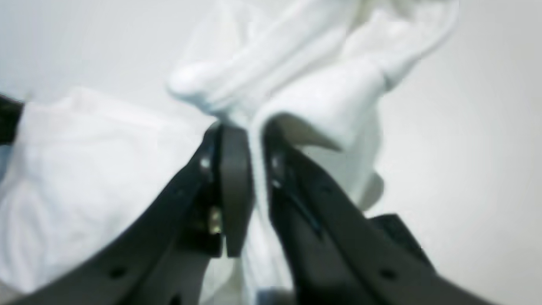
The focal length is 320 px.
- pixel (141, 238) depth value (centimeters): 6.7
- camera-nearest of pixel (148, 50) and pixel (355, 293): pixel (355, 293)
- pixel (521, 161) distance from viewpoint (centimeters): 17.8
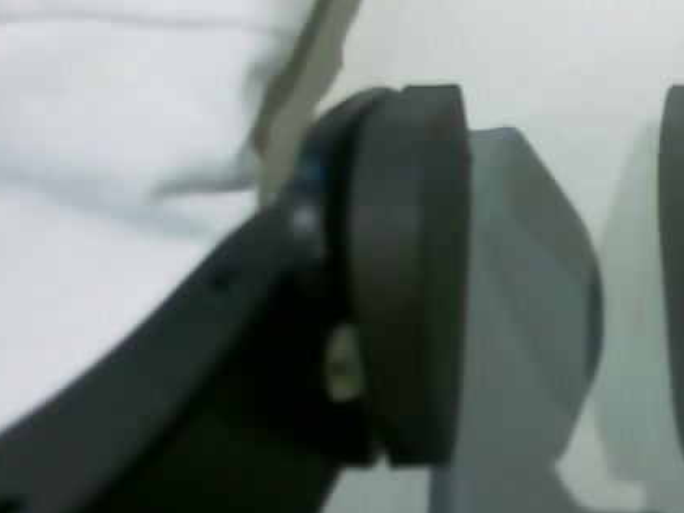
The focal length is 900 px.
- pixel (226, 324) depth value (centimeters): 8.1
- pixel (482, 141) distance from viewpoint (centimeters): 12.9
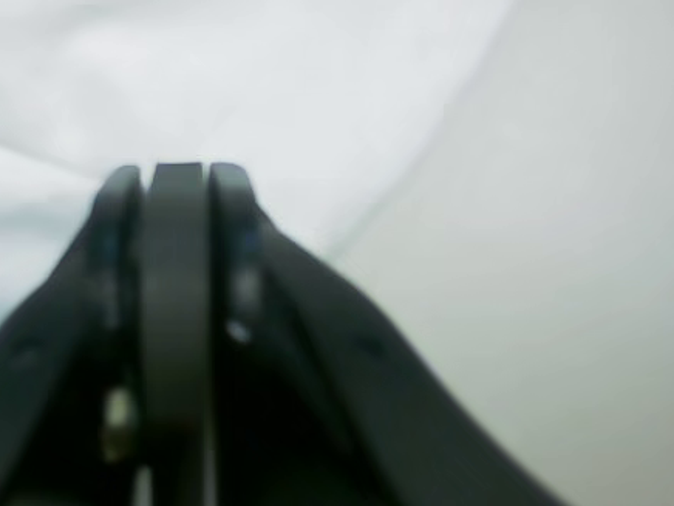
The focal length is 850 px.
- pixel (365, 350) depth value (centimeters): 8.6
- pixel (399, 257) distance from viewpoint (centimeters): 14.6
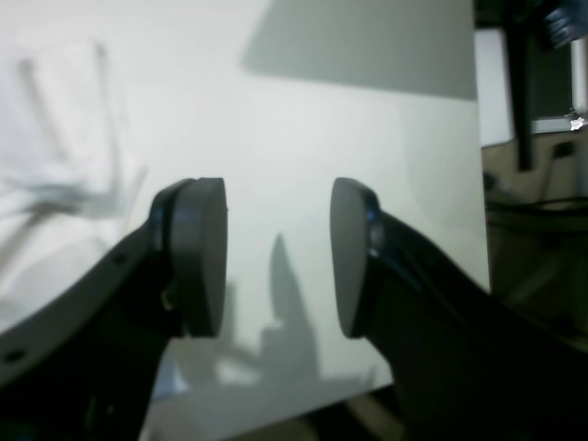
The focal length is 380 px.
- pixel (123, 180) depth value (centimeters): 17.8
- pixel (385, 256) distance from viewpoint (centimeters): 8.0
